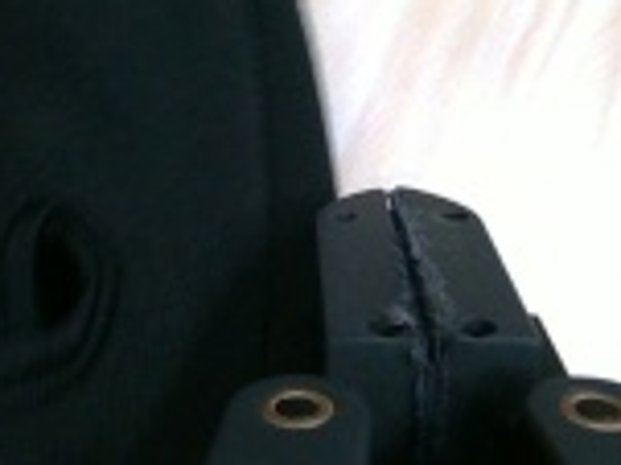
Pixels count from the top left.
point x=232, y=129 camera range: 119 millimeters
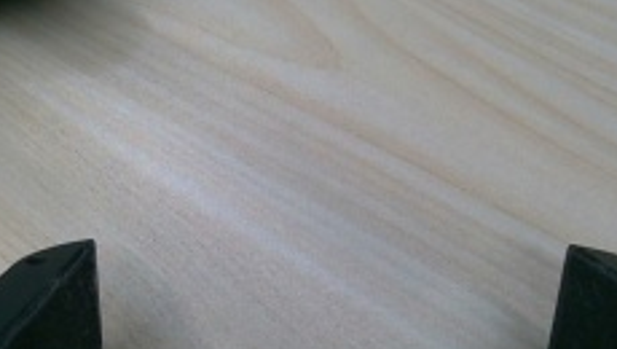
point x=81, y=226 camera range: 113 millimeters
